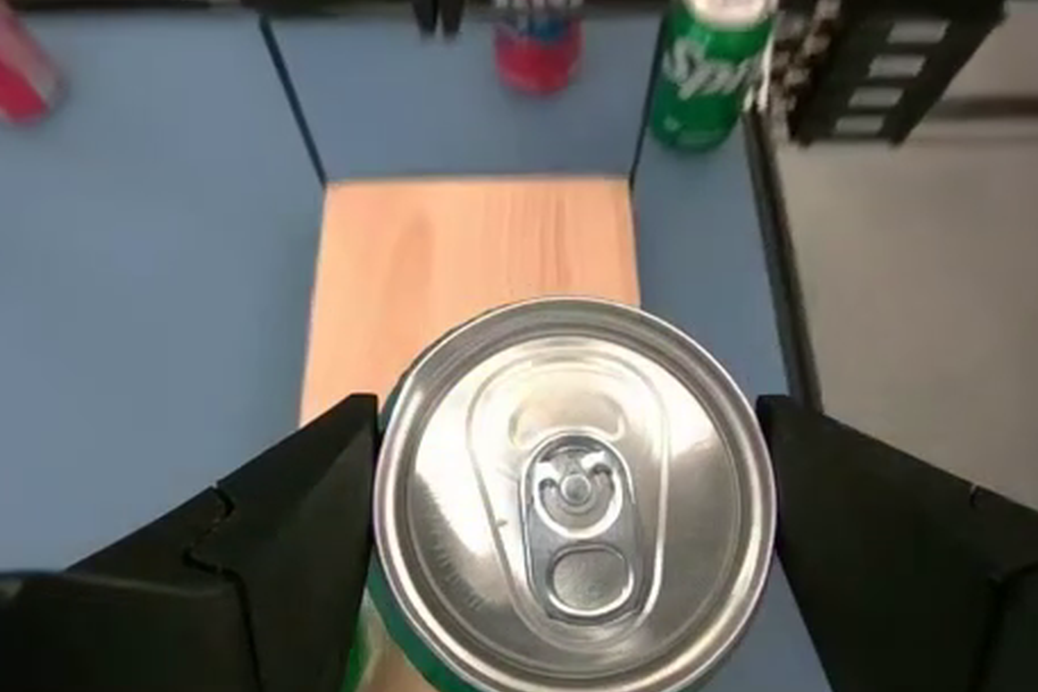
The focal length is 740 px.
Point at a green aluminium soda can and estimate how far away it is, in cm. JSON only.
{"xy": [718, 19], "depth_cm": 45.6}
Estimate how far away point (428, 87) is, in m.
0.59
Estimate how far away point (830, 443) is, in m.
0.09
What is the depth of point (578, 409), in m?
0.10
